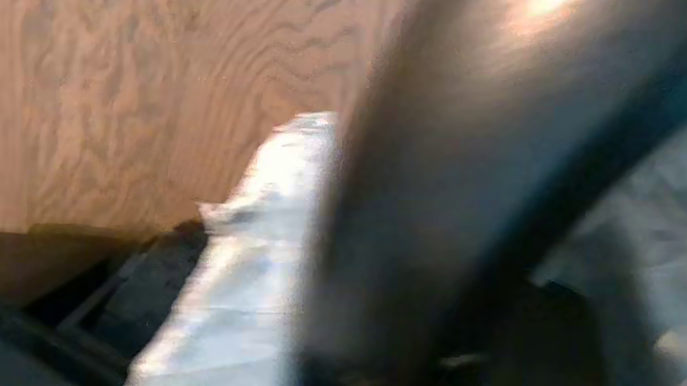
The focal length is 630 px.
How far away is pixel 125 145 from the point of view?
562mm

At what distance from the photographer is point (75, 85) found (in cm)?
55.1

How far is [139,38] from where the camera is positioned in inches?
19.68

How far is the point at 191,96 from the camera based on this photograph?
0.508 meters

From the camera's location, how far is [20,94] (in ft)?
1.913

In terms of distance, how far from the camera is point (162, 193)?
573mm

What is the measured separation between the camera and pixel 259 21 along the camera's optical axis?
1.473 ft

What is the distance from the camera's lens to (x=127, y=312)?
449 millimetres

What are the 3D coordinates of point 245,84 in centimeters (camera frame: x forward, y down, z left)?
(48.0, -8.1, 7.3)

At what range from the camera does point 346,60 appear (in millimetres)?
438

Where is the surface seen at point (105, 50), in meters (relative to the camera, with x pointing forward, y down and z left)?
(0.519, -0.114, 0.190)
